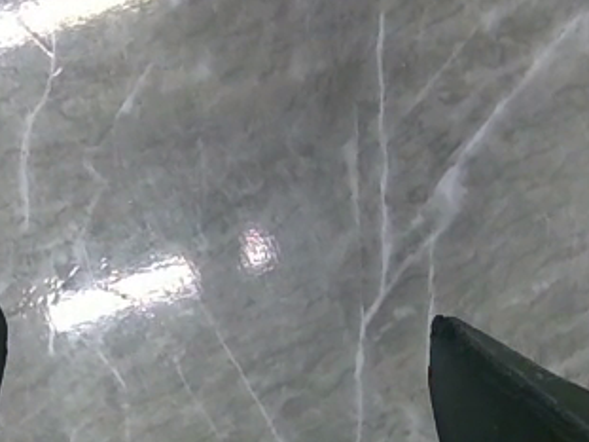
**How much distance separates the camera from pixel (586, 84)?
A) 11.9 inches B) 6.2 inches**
A

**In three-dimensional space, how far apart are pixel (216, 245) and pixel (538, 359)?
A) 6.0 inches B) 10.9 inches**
A

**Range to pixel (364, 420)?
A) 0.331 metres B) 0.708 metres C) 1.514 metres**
A

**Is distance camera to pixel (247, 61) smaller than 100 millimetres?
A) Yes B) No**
B

